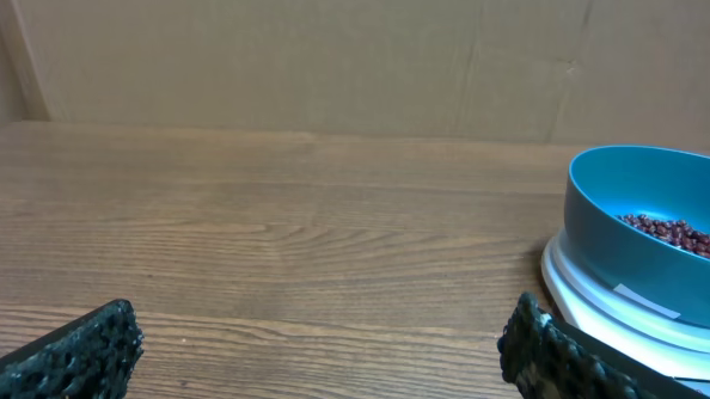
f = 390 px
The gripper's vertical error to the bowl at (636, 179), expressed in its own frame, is 0.078 m down.
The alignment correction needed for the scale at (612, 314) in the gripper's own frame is 0.204 m to the right and 0.133 m down.
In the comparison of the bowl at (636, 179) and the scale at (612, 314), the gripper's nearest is the scale.
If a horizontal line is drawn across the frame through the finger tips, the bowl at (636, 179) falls above it.
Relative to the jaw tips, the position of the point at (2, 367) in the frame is lower.
